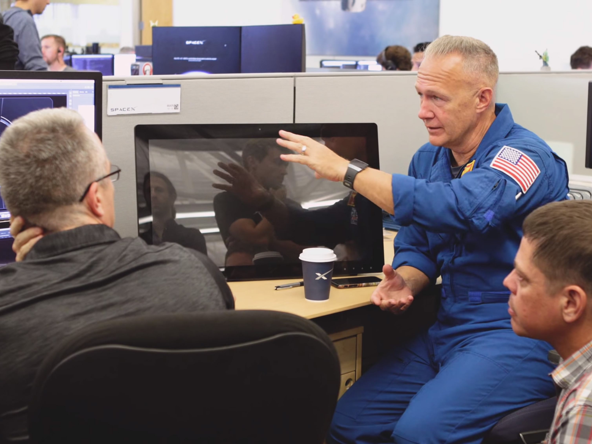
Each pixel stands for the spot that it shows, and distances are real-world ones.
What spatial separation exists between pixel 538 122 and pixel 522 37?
3.57m

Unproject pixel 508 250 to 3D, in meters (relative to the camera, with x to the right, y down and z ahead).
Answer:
(0.49, 0.07, 1.58)

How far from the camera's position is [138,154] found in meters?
1.66

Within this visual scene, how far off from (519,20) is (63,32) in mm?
5663

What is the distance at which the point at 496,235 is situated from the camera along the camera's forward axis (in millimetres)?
1584

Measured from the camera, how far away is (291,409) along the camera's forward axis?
34.2 inches

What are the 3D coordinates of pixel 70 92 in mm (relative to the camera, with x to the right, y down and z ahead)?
(-546, -314, 1643)

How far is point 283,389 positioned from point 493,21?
6.01 metres

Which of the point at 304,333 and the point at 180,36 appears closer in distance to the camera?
the point at 304,333

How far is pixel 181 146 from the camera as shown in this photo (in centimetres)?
169

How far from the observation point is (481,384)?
1.45 m

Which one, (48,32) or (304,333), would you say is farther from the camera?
(48,32)

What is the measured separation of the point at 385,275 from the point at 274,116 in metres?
0.69

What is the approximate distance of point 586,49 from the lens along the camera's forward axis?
16.4 ft

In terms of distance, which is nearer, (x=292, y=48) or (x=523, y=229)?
(x=523, y=229)

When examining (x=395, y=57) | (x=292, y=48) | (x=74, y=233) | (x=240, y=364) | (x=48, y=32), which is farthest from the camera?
(x=48, y=32)

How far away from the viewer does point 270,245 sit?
1.72m

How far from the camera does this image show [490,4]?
6.20 metres

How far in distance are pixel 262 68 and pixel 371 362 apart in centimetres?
171

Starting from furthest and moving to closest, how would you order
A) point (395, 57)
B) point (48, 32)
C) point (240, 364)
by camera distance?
point (48, 32)
point (395, 57)
point (240, 364)

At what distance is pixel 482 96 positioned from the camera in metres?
1.65

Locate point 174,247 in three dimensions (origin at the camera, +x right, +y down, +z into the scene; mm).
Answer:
(-189, 40, 1053)

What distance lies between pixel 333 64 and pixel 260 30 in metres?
3.65
